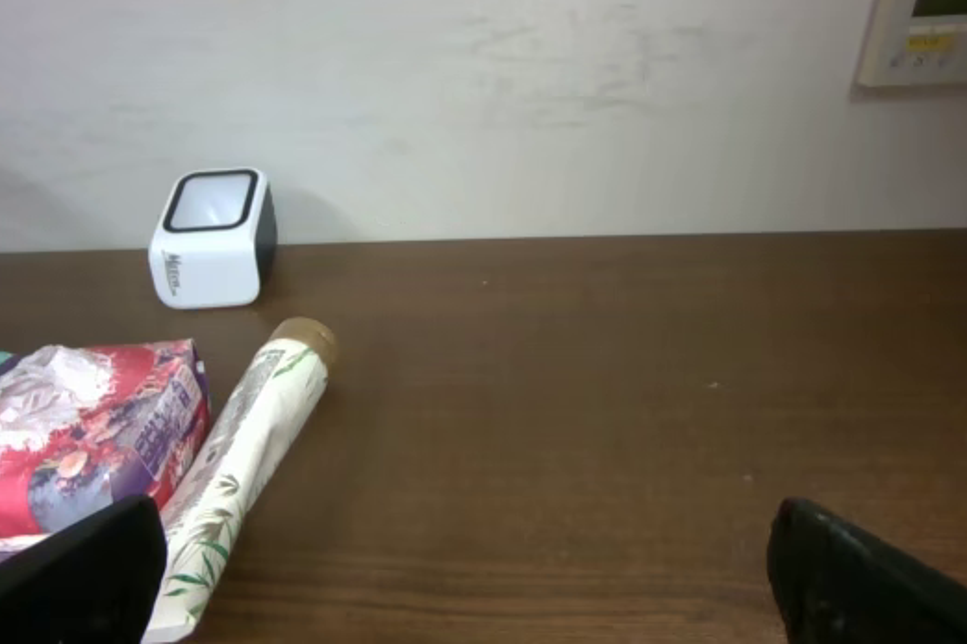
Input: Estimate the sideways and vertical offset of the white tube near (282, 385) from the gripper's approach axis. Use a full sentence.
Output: The gripper should go 10.3 centimeters to the left and 11.2 centimeters down.
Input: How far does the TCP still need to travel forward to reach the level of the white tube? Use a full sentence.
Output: In the pointing direction, the distance still to close between the jaws and the white tube is 22.3 centimeters.
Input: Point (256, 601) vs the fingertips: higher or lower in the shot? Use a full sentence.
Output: In the shot, point (256, 601) appears lower than the fingertips.
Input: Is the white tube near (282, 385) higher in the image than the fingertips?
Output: Yes.
